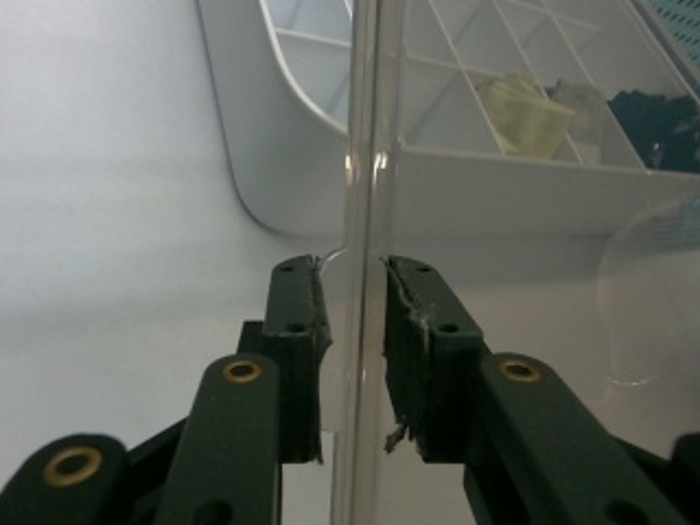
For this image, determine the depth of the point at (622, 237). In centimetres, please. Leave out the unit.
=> 29.7
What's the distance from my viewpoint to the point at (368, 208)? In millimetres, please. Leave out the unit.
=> 108
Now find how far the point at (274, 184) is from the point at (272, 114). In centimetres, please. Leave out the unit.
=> 2.8
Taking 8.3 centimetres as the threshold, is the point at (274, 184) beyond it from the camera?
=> Yes
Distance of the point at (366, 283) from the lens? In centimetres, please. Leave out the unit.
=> 10.5
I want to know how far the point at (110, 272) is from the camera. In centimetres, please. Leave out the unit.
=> 17.6
